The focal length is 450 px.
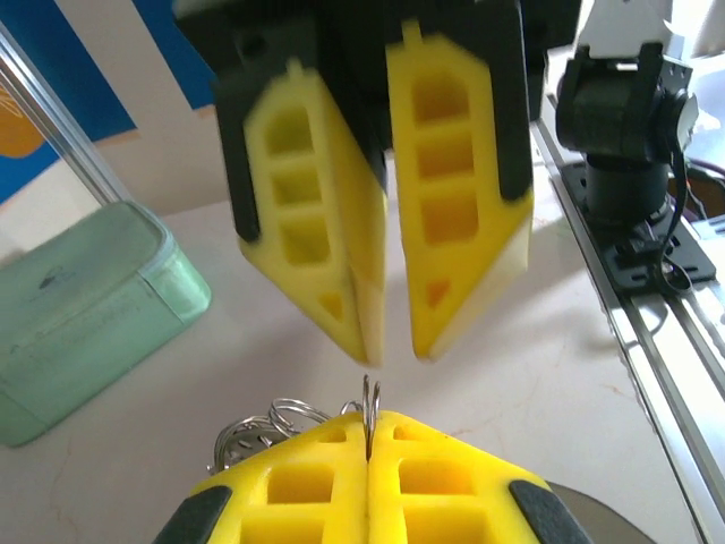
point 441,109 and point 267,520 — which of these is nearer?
point 267,520

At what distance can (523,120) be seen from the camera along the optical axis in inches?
3.19

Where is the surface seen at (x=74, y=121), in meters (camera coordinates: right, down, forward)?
(-0.489, -0.253, 0.747)

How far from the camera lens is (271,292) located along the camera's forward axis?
49.4 centimetres

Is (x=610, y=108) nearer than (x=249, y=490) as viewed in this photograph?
No

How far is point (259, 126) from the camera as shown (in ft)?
0.313

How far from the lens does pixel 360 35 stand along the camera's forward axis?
106 millimetres

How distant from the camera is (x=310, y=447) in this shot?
76 millimetres

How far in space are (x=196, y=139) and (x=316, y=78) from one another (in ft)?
2.416

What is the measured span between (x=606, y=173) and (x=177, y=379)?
1.416 feet

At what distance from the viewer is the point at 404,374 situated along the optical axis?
0.356 metres

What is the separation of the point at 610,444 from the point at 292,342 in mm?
270

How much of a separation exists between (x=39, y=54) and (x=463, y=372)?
788 millimetres

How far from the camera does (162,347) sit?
48.2 centimetres

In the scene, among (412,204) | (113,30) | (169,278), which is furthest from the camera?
(113,30)

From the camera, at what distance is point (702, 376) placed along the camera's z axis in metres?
0.282

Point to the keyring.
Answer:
(370, 397)

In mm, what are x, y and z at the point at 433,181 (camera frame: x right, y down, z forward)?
(14, -17, 87)
